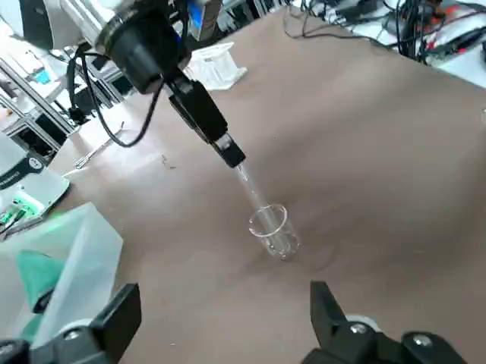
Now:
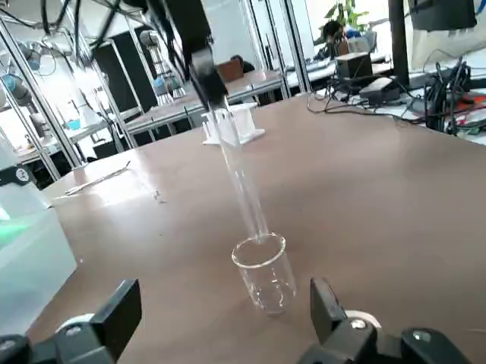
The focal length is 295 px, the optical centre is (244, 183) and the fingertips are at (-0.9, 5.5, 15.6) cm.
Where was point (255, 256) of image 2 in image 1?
[265, 225]
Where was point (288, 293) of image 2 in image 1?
[295, 243]
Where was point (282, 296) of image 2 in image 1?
[290, 245]
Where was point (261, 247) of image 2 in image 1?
[268, 215]
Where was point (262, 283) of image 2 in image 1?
[274, 238]
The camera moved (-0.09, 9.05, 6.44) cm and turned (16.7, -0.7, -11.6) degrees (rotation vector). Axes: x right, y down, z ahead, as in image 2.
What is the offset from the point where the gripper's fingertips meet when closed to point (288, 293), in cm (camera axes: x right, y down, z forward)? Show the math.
Same point in image 1: (295, 243)
Lens distortion: small
Corrected for the turn = (295, 243) rotated by (-16.7, 0.7, 11.6) degrees = (281, 352)
Parallax in y = 352 - 293 = 59 px
Pixels from centre = 352 - 183 = 169 px
Depth = (focal length * move down - pixels from centre * move ahead) / parallax = (295 * 9.05 - 169 * 6.44) / 59 = (2669.75 - 1088.36) / 59 = 1581.39 / 59 = 26.8 cm
Right of the camera = (x - centre x) * depth / focal length = (288 - 244) * 26.8 / 295 = 4.0 cm
Down from the camera = (y - centre y) * depth / focal length = (293 - 183) * 26.8 / 295 = 10.0 cm
Offset = (right, down, depth) - fingertips = (4.0, 10.0, 26.8) - (-0.9, 5.5, 15.6) = (4.9, 4.5, 11.2) cm
Would closing now pinch that exact spot? no
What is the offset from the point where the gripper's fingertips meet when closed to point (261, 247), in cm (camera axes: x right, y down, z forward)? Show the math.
Same point in image 1: (268, 215)
Lens distortion: small
Corrected for the turn = (268, 215) rotated by (-16.7, 0.7, 11.6) degrees = (257, 312)
Parallax in y = 312 - 247 = 65 px
Pixels from centre = 312 - 183 = 129 px
Depth = (focal length * move down - pixels from centre * move ahead) / parallax = (295 * 9.05 - 129 * 6.44) / 65 = (2669.75 - 830.76) / 65 = 1838.99 / 65 = 28.3 cm
Right of the camera = (x - centre x) * depth / focal length = (261 - 244) * 28.3 / 295 = 1.6 cm
Down from the camera = (y - centre y) * depth / focal length = (247 - 183) * 28.3 / 295 = 6.1 cm
Offset = (right, down, depth) - fingertips = (1.6, 6.1, 28.3) - (-0.9, 5.5, 15.6) = (2.5, 0.6, 12.7) cm
Would closing now pinch that exact spot? no
